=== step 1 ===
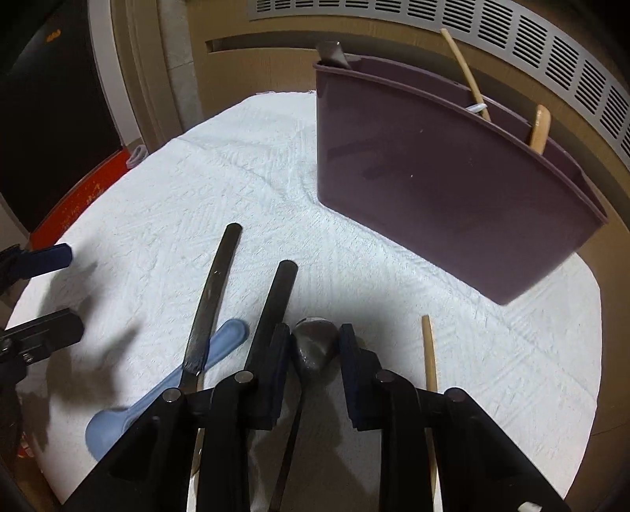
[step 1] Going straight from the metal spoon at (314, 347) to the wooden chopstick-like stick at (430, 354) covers 6.9 centimeters.
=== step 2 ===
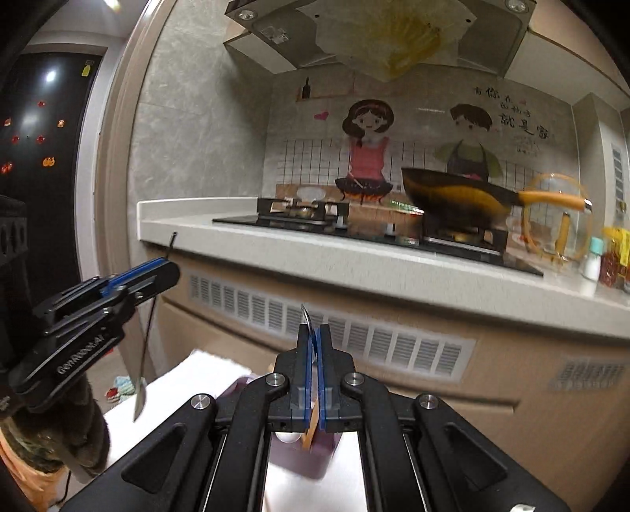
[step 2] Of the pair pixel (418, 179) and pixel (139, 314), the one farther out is pixel (139, 314).
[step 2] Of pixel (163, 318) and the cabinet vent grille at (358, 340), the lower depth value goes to the cabinet vent grille at (358, 340).
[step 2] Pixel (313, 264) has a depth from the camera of 34.5 centimeters.
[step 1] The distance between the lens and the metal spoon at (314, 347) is 11.2 centimeters.
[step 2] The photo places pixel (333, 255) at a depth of 32.8 centimeters.
